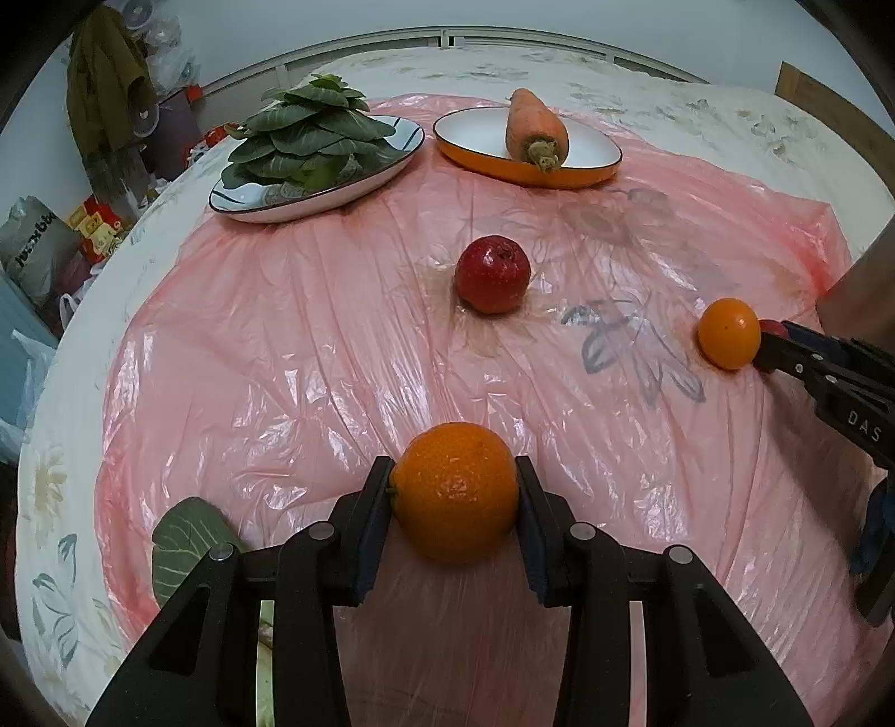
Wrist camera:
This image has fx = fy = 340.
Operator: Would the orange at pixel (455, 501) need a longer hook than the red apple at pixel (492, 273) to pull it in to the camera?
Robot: No.
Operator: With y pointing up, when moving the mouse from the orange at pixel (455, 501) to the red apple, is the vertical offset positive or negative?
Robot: Positive.
